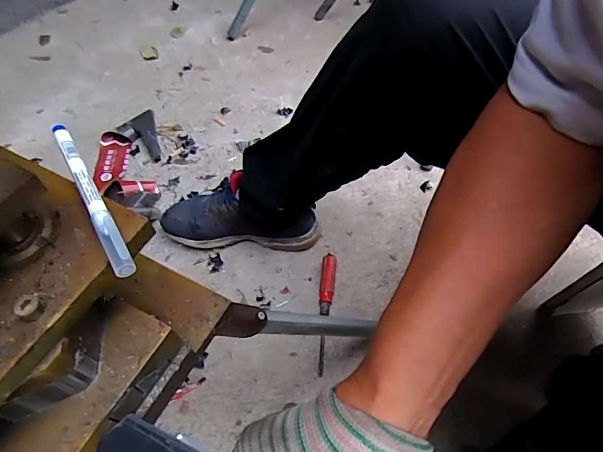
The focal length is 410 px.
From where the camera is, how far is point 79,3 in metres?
1.238

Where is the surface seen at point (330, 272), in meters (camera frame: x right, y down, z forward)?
(0.050, 0.079, 0.704)

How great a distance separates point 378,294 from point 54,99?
89.1cm

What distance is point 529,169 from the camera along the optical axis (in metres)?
0.247

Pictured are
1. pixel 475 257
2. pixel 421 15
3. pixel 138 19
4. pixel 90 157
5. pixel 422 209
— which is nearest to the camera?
pixel 475 257

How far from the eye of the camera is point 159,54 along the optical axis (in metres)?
1.108

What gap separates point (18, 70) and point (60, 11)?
0.281 meters

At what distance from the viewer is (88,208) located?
0.854ft

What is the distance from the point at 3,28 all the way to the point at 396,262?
52.08 inches

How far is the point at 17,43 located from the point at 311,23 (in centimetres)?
80.4

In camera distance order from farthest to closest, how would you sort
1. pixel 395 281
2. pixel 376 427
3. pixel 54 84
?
pixel 54 84 → pixel 395 281 → pixel 376 427

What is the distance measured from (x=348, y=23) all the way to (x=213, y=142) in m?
0.576

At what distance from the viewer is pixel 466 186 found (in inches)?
10.22

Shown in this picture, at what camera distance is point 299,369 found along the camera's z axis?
640 mm

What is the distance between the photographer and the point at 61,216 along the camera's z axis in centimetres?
26.9

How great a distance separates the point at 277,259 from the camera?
0.753 m

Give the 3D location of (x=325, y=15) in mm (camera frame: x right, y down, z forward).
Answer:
(67, -580, 1158)

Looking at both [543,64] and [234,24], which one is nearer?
[543,64]

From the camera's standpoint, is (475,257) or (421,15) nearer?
(475,257)

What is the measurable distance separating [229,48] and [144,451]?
1065 mm

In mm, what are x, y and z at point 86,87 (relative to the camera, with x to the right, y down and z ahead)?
(-521, -336, 1032)

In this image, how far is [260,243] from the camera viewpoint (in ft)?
2.510

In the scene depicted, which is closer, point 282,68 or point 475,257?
point 475,257
